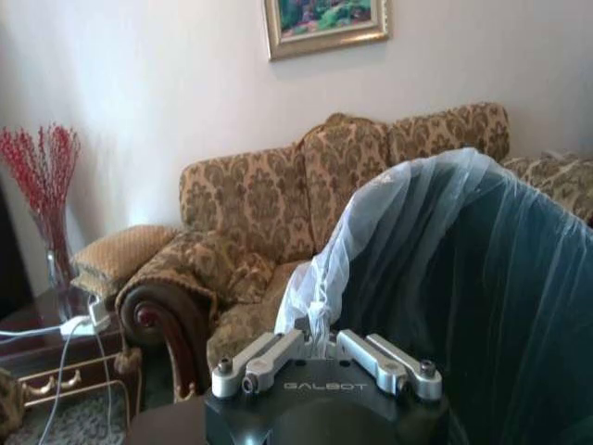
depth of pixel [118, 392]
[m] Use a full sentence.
The depth of pixel [118, 392] is 1.34 m.
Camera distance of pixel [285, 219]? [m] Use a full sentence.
Looking through the camera, pixel [285, 219] is about 1.77 m away.
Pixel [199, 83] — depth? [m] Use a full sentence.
Measured from the camera, pixel [199, 83] is 1.96 m away.
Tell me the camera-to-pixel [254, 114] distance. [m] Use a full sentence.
Relative to the camera, pixel [254, 114] sits at a depth of 2.01 m.
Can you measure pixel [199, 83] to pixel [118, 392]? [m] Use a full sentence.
distance from pixel [199, 83] to pixel [118, 392] is roughly 1.41 m
